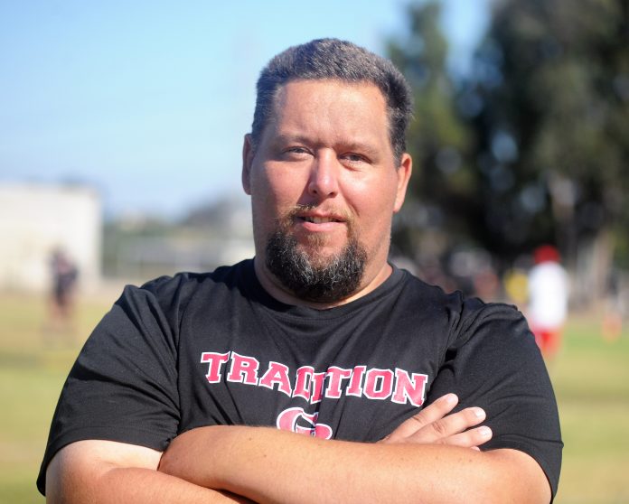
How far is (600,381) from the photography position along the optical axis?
15469mm

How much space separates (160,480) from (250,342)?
45 centimetres

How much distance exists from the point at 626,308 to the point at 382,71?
135 ft

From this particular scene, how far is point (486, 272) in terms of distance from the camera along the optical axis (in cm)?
4559

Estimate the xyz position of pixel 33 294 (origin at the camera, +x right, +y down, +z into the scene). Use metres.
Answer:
(-14.73, 2.25, 47.72)

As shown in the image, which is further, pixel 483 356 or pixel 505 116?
pixel 505 116

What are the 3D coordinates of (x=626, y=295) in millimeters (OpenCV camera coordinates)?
(14740, 2069, 42906)

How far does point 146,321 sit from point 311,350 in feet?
1.49

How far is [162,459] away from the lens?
2.29 metres

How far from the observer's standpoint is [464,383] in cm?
238

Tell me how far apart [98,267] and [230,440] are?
202ft

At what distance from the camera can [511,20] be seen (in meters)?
42.3

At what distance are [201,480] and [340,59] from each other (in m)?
1.17

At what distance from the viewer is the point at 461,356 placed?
7.93 feet

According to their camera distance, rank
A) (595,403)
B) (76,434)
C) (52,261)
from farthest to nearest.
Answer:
(52,261), (595,403), (76,434)

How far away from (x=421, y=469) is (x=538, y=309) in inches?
530

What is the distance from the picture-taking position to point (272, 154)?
247 centimetres

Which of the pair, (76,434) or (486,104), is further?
(486,104)

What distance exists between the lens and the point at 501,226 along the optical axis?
1924 inches

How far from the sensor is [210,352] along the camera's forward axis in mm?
2428

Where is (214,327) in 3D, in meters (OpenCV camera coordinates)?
(-0.27, 0.21, 2.48)

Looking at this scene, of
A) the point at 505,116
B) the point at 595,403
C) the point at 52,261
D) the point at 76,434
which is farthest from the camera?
the point at 505,116

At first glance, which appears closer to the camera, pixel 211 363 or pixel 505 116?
pixel 211 363
